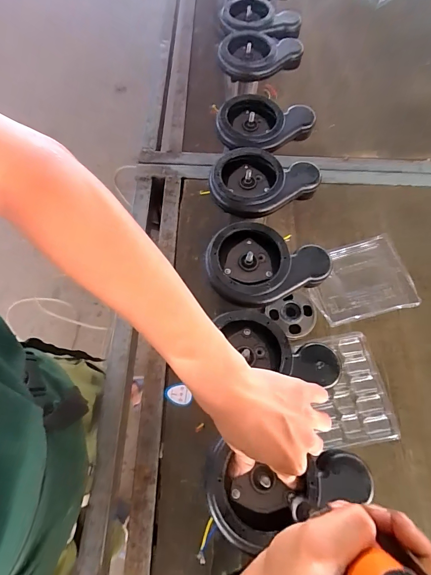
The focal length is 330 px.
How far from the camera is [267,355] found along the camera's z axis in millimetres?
427

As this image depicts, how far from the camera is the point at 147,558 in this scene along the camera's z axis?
480 mm

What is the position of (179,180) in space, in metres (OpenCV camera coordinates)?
(-0.081, -0.240, 0.726)

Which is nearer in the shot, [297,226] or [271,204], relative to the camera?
[271,204]

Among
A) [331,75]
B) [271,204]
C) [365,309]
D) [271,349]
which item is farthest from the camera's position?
[331,75]

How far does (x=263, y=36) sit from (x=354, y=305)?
0.57 metres

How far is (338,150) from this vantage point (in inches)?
32.07

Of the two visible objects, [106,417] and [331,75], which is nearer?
[106,417]

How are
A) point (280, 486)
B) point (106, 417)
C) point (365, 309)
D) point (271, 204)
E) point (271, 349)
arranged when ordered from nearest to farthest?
point (280, 486) < point (271, 349) < point (271, 204) < point (106, 417) < point (365, 309)

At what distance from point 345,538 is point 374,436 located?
14.49 inches

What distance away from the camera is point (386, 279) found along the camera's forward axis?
2.092ft

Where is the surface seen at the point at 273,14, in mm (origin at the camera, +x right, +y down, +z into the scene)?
(123, -587, 676)

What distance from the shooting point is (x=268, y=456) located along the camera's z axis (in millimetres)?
304

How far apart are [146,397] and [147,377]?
1.25 inches

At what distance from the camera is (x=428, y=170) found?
2.487 ft

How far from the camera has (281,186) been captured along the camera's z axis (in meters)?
0.50

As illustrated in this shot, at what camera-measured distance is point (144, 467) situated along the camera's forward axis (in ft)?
1.73

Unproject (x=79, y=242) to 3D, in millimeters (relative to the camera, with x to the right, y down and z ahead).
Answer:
(-102, -35, 247)

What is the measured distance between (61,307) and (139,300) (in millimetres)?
1309

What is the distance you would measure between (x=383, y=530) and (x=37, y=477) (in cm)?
32.0

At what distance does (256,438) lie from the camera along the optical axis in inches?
11.74

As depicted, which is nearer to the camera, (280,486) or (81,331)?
(280,486)

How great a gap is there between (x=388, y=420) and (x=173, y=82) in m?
0.87
